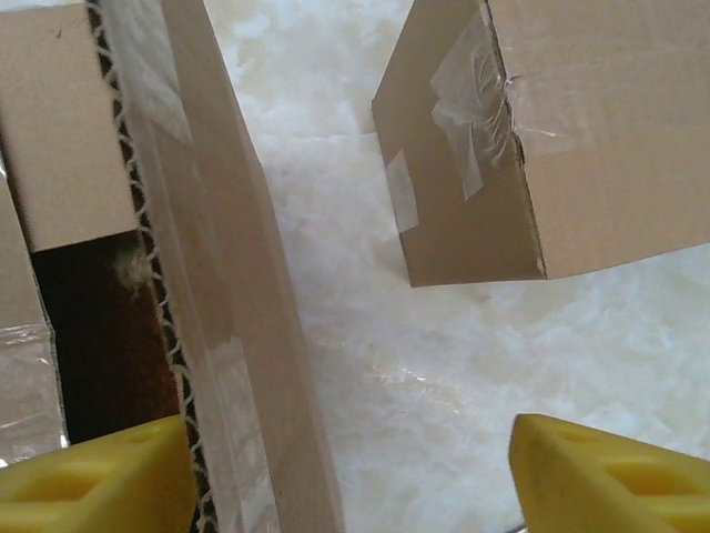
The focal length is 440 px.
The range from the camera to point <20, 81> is 5 inches.
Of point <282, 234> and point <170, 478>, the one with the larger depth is point <282, 234>.
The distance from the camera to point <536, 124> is 5 inches.
